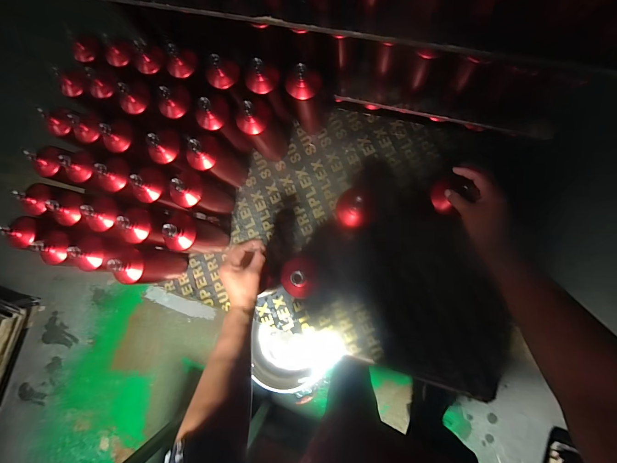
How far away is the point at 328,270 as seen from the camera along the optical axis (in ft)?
2.291

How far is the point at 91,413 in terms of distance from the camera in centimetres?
123.3

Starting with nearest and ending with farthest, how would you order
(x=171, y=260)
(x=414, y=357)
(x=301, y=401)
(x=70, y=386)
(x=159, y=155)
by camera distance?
(x=159, y=155) → (x=414, y=357) → (x=171, y=260) → (x=301, y=401) → (x=70, y=386)

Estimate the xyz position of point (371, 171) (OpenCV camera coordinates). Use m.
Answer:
(0.159, -0.153, 0.690)

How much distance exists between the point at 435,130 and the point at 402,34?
262mm

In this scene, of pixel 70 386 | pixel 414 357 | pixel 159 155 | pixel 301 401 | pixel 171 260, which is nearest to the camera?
pixel 159 155

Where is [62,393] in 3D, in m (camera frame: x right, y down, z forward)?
(-1.123, 0.738, 1.244)

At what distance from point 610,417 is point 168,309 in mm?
1423

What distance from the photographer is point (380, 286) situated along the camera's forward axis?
707mm

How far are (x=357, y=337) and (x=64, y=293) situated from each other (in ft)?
4.883

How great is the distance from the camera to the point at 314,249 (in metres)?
0.706

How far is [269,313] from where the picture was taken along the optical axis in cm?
69.8

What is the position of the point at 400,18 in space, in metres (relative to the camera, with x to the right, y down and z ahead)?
(0.168, -0.390, 0.500)

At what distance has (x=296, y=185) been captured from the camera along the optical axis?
72.7cm

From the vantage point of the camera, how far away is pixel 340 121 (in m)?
0.722

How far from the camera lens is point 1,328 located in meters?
1.168

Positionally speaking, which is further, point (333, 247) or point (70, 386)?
point (70, 386)

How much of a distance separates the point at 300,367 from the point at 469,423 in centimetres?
68.3

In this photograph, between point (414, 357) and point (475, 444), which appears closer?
point (414, 357)

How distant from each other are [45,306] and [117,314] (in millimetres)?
360

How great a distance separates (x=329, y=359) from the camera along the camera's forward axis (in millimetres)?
1042

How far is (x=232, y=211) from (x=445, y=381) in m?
0.681
